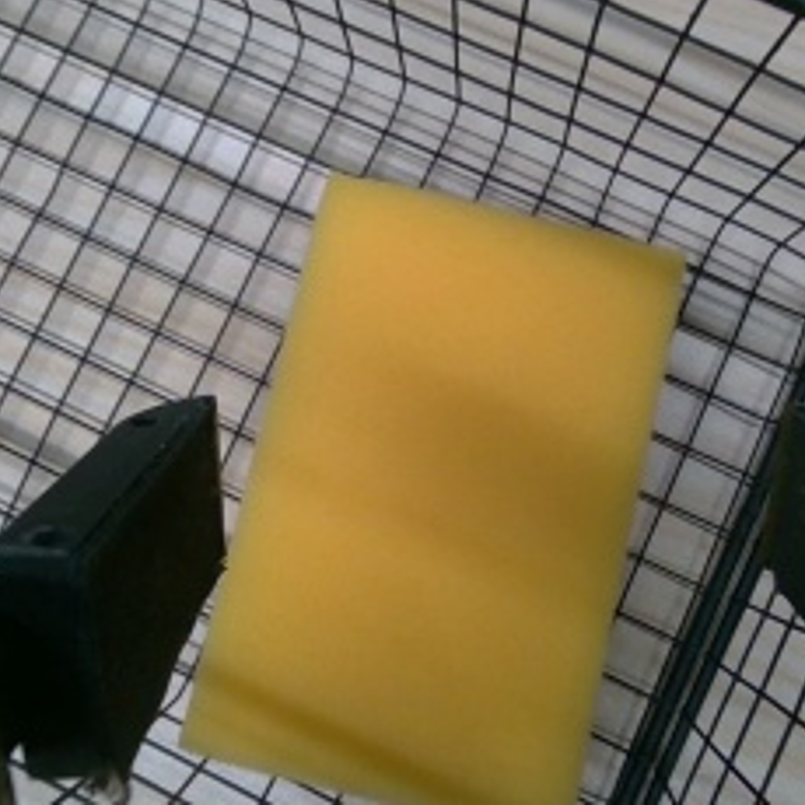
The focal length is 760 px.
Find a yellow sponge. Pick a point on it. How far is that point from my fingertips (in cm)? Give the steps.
Where the fingertips would meet: pixel (478, 429), depth ≈ 11.2 cm
Yellow sponge: pixel (397, 680), depth ≈ 12.9 cm
Forward = object depth - fingertip depth = 12.9 - 11.2 = 1.7 cm
Right of the fingertips ≈ -1.2 cm
Down from the fingertips ≈ 4.4 cm
Distance = √(forward² + right² + down²) = √(1.7² + (-1.2)² + 4.4²) = 4.9 cm
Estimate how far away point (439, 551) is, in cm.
13.1
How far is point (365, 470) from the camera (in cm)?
13.3
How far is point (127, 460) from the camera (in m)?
0.077
